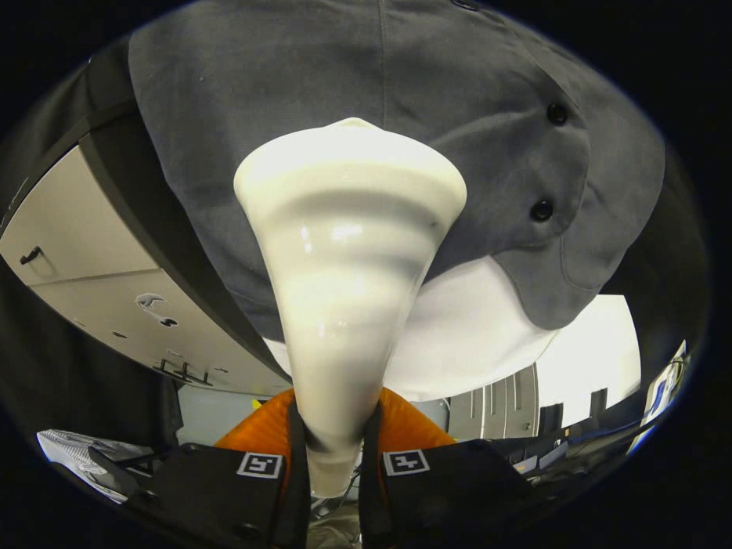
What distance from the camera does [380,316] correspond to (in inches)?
4.11

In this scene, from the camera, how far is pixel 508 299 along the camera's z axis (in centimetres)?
19.3

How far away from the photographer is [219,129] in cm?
8.9

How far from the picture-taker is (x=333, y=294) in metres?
0.100

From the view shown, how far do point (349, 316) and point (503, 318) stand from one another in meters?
0.173

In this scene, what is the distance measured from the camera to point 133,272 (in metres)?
0.169

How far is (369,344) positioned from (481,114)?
0.456ft

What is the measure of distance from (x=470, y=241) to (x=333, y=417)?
13.6 cm

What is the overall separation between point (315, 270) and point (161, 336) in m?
0.391

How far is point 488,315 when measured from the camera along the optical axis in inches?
8.12

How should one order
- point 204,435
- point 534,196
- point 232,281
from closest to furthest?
point 534,196
point 232,281
point 204,435

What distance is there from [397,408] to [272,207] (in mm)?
121

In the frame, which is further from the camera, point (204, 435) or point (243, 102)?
point (204, 435)

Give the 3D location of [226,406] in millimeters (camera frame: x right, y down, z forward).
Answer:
(-677, 759, 978)

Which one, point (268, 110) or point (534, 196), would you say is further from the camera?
point (534, 196)

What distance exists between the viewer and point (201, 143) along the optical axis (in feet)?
0.295

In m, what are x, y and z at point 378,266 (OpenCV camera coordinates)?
(0.005, -0.004, 0.104)

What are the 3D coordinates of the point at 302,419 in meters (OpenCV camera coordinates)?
(-0.027, 0.076, 0.096)

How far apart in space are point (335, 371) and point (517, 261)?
0.491ft

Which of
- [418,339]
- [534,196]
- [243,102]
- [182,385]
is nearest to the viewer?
[243,102]

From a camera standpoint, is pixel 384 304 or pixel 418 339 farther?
pixel 418 339

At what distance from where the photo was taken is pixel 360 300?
0.101m

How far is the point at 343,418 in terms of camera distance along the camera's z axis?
0.093m
